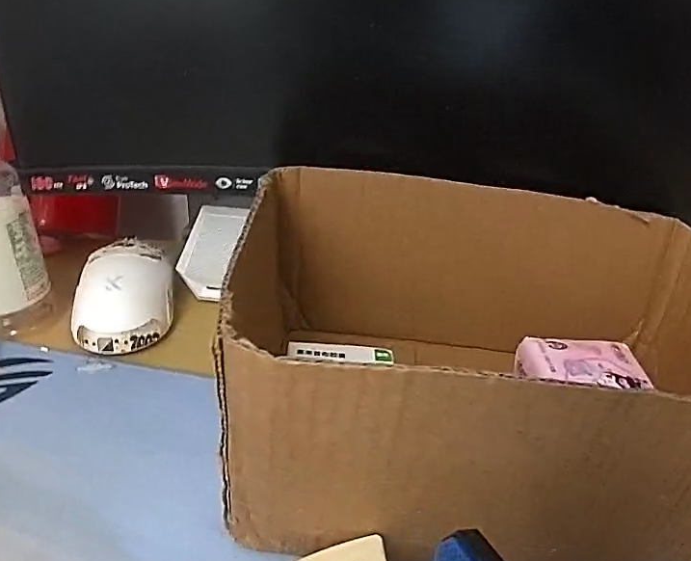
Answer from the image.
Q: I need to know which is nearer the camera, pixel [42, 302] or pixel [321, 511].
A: Pixel [321, 511].
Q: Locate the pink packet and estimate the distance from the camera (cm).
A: [584, 363], 27.4 centimetres
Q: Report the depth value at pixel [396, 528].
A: 20.2 centimetres.
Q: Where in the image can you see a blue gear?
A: Blue gear not visible.
